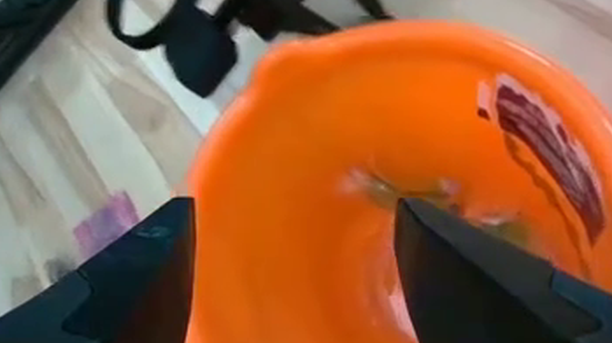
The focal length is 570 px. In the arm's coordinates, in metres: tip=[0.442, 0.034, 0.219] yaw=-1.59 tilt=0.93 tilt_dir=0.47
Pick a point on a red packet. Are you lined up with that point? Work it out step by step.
Red packet: pixel (542, 147)
Going straight down, the gripper lands at: (514, 328)
Offset right in the picture ~ 0.035 m
Offset up in the picture ~ 0.054 m
Picture right, in the arm's axes = (cos(yaw), sin(yaw)) = (cos(-1.59), sin(-1.59)) = (-0.019, -1.000)
Picture up, in the arm's axes = (-sin(yaw), cos(yaw)) = (1.000, -0.019)
Move = offset right * picture right + offset up * picture up = 0.035 * (-0.019, -1.000) + 0.054 * (1.000, -0.019) = (0.053, -0.036) m
Target = tip + move = (0.442, 0.034) + (0.053, -0.036) = (0.495, -0.002) m
Distance to move = sqrt(0.053**2 + (-0.036)**2) = 0.064 m
Lined up (within 0.02 m)? 0.064 >= 0.02, so no
